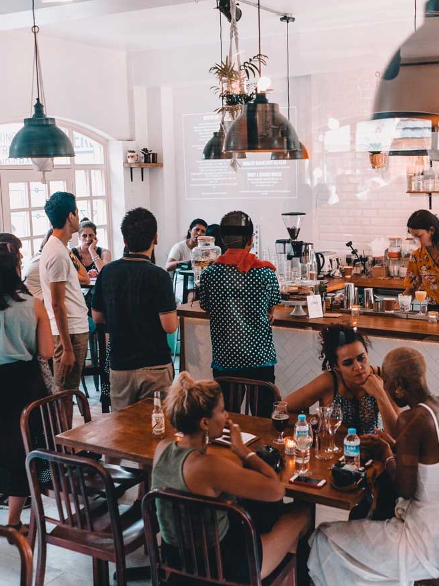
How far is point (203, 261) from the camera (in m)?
5.24
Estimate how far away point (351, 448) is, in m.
2.83
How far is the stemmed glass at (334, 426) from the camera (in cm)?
302.1
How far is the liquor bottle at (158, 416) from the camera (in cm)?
325.8
